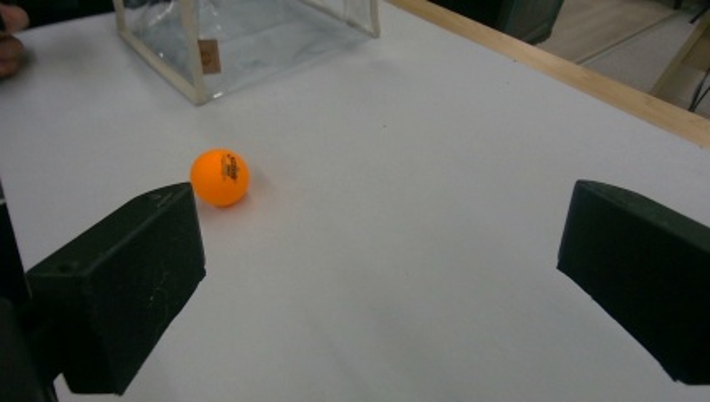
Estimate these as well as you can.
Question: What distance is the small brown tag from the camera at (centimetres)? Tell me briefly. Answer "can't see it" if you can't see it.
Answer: Roughly 33.5cm.

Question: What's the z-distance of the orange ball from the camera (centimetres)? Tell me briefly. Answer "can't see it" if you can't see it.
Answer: Roughly 24.4cm.

